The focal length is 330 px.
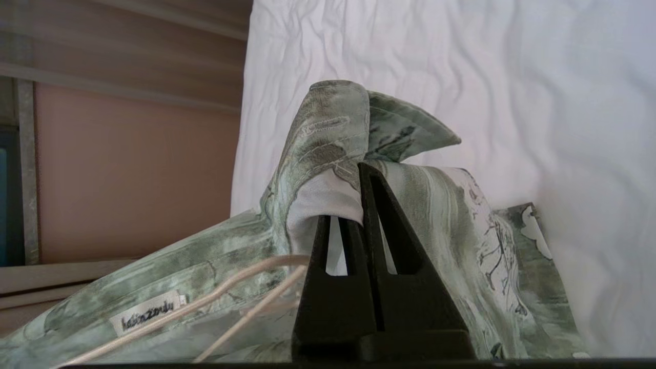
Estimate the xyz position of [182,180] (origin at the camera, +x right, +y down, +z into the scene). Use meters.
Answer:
(-0.720, -0.023, 1.619)

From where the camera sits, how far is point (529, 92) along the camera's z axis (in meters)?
0.312

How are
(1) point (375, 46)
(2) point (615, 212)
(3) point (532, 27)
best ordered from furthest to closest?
(1) point (375, 46)
(3) point (532, 27)
(2) point (615, 212)

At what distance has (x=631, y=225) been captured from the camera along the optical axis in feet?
0.790

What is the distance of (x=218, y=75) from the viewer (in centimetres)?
158.0

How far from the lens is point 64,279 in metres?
1.460

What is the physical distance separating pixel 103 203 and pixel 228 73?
0.820m

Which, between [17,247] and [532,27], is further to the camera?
[17,247]

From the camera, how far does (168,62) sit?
1.462m

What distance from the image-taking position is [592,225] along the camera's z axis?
0.261 meters

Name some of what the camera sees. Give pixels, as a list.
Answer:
- shirt (441, 215)

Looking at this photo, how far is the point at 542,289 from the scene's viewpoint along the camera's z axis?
27.1cm

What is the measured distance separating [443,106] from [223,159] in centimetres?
146.8

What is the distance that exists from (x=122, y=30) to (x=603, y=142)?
1.633 meters

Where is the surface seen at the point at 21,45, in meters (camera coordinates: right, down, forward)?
(-1.131, -0.510, 1.210)

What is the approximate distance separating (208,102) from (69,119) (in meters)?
0.555

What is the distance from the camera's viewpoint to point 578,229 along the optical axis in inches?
10.58

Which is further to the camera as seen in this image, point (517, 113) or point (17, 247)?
point (17, 247)
